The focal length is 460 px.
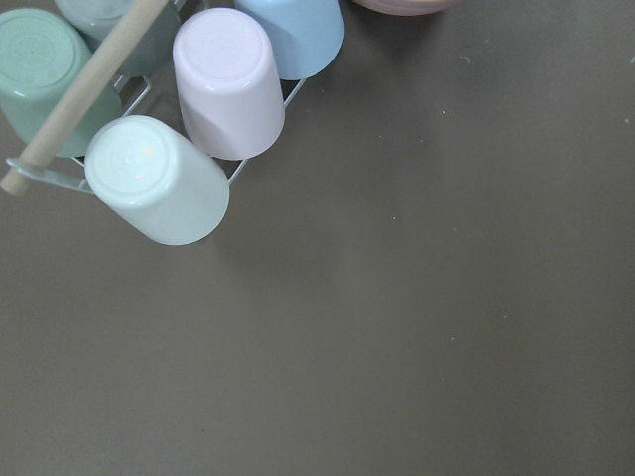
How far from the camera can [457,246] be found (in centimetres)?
43.8

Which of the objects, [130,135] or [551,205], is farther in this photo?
[551,205]

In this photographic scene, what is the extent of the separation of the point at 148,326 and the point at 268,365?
4.54 inches

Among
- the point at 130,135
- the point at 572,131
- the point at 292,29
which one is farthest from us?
the point at 572,131

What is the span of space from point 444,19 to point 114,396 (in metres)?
0.464

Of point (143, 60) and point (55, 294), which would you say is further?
point (55, 294)

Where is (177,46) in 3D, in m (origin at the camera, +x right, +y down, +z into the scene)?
(-0.080, -0.111, 0.262)

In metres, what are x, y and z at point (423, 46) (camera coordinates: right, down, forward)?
(0.098, -0.182, 0.432)

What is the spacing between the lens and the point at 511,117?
43.8 cm

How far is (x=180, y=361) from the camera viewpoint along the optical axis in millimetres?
424

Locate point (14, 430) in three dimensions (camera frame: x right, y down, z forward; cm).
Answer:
(-27.6, 17.3, 41.7)

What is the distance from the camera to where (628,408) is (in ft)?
1.482

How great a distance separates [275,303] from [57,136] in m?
0.237

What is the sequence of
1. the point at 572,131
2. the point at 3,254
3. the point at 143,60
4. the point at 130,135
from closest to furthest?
the point at 130,135 → the point at 143,60 → the point at 3,254 → the point at 572,131

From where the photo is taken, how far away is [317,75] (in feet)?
1.399

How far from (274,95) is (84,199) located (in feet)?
0.737

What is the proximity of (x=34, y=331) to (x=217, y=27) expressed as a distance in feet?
1.060

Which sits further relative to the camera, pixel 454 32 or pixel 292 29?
pixel 454 32

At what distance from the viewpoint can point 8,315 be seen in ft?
1.358

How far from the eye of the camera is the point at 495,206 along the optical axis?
0.439 metres

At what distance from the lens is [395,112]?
0.431 m

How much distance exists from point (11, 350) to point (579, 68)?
591mm

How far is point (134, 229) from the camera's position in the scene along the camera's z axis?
0.419 m
